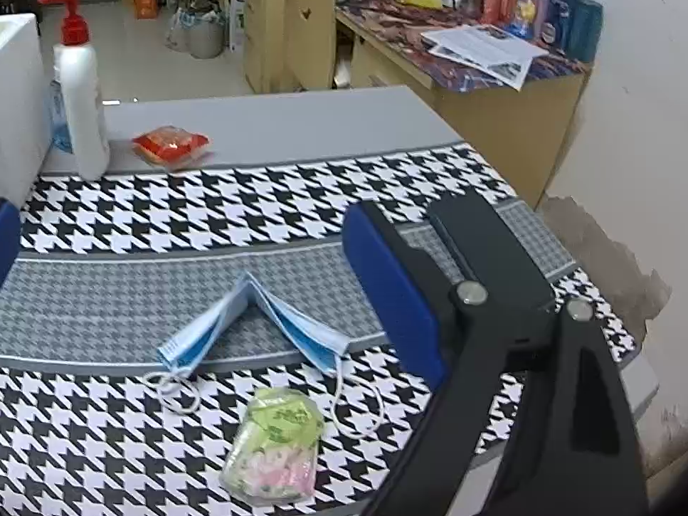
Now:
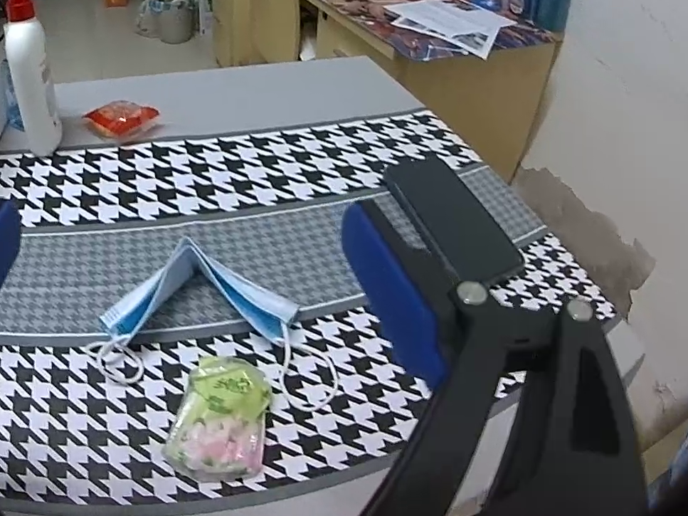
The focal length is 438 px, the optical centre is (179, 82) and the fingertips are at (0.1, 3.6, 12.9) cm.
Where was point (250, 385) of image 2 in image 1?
[307, 415]
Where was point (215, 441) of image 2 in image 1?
[274, 469]
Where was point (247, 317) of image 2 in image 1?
[301, 349]
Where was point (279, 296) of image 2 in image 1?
[331, 328]
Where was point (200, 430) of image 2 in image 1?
[260, 460]
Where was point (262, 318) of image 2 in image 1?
[315, 350]
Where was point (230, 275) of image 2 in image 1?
[285, 308]
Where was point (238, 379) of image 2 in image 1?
[296, 410]
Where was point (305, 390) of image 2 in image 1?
[353, 418]
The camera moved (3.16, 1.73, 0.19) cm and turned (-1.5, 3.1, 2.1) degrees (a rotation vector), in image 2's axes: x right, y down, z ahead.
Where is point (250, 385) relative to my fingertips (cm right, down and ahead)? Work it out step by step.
In image 1: (307, 415)
Lens distortion: too large to triangulate
Depth by eye ≈ 19.8 cm
Right of the camera ≈ 3.9 cm
Down from the camera ≈ 16.8 cm
Offset = (right, down, depth) - fingertips = (3.9, 16.8, 19.8) - (0.1, 3.6, 12.9) = (3.8, 13.2, 6.9) cm
Would the fingertips close on that exact spot? no
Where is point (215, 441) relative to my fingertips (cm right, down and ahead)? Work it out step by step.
In image 1: (274, 469)
Lens distortion: too large to triangulate
Depth by eye ≈ 17.4 cm
Right of the camera ≈ 1.9 cm
Down from the camera ≈ 19.1 cm
Offset = (right, down, depth) - fingertips = (1.9, 19.1, 17.4) - (0.1, 3.6, 12.9) = (1.8, 15.5, 4.5) cm
Would the fingertips close on that exact spot? no
